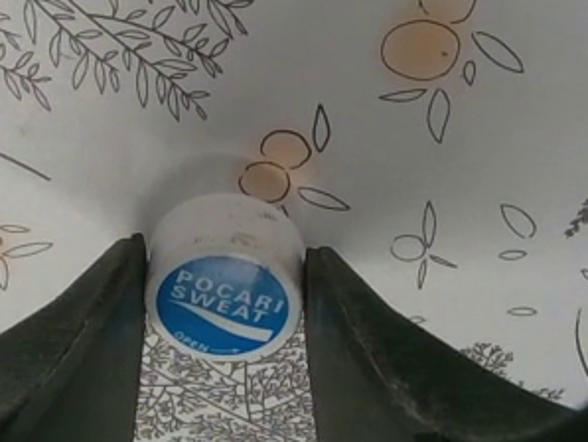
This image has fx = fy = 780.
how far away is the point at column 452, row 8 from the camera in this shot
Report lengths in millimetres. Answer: about 125 mm
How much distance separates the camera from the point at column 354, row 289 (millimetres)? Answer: about 117 mm
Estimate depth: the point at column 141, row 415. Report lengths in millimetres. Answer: about 183 mm
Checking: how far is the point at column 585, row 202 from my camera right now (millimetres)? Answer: about 148 mm
